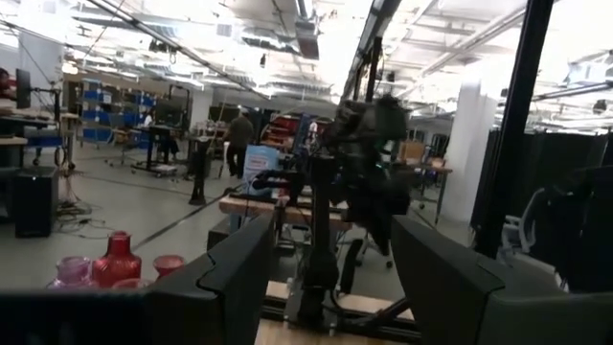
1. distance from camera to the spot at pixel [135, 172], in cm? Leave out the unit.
535.5
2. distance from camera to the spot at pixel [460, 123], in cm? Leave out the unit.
521.4
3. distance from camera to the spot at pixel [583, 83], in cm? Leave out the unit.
406.1
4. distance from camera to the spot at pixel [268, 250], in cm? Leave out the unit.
9.4
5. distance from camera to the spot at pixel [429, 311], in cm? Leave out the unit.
8.0
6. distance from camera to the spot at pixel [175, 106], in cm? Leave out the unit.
541.0
